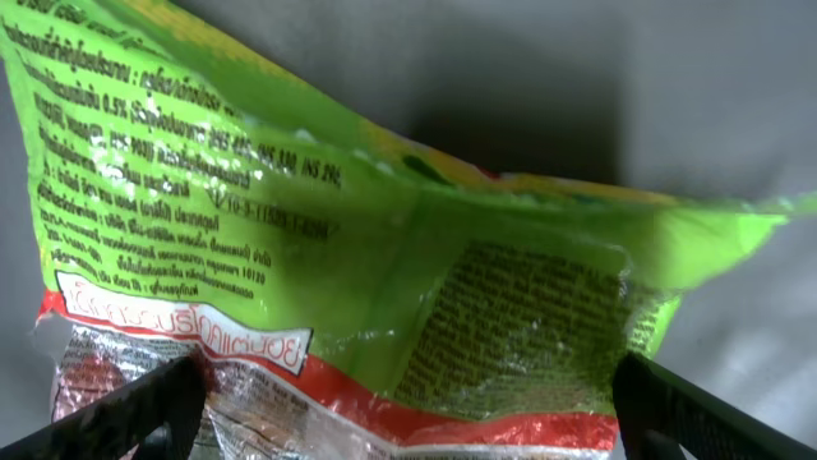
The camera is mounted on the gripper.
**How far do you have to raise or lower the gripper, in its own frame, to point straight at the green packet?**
The green packet is 22 millimetres up.

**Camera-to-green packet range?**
Around 85 millimetres.

